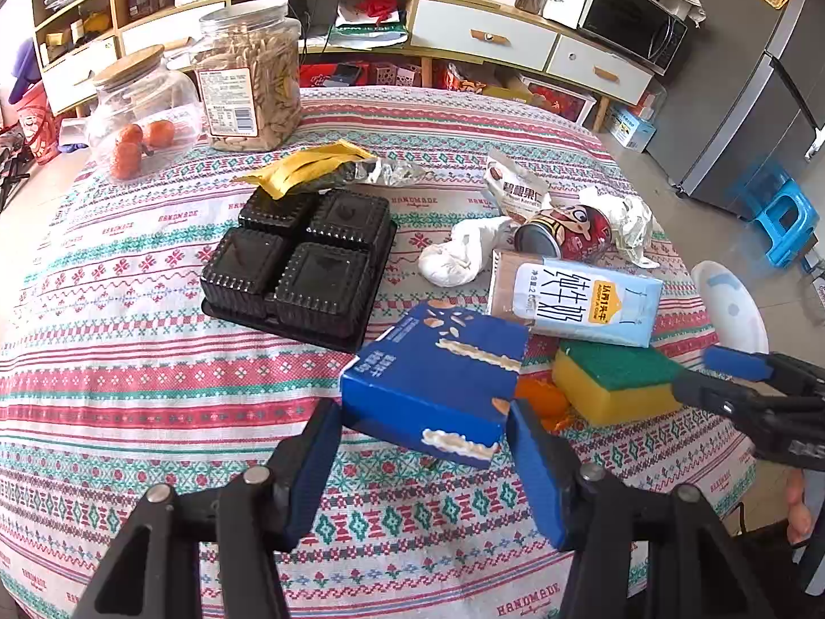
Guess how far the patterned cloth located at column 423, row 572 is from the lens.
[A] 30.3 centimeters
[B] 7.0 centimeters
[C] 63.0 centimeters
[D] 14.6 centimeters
[D] 14.6 centimeters
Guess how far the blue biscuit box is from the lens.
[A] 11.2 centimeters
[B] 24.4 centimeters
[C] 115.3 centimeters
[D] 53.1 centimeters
[A] 11.2 centimeters
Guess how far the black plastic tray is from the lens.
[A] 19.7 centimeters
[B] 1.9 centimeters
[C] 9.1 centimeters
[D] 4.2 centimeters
[A] 19.7 centimeters
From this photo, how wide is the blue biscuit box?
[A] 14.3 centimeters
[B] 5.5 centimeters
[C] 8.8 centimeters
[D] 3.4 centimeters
[B] 5.5 centimeters
